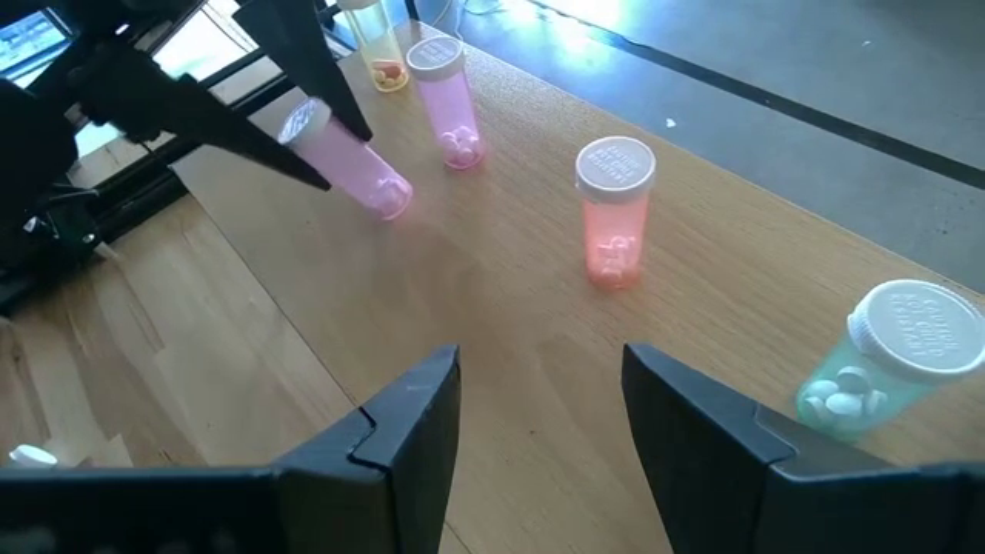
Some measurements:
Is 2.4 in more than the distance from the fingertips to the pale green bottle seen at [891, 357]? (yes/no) no
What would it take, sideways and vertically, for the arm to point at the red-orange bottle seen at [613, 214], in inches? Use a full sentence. To center the red-orange bottle seen at [613, 214] on the tool axis, the gripper moves 1.1 in right and 0.6 in up.
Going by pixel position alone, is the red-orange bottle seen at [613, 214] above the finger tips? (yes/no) Yes.
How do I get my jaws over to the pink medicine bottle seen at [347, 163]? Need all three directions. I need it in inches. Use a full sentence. In the tool frame, the pink medicine bottle seen at [347, 163] is offset from the fingertips by 3.2 in left, 1.0 in up and 5.2 in forward.
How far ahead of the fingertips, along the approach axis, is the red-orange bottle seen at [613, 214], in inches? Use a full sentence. In the pointing direction, the distance still to close between the jaws and the red-orange bottle seen at [613, 214] is 2.9 in.
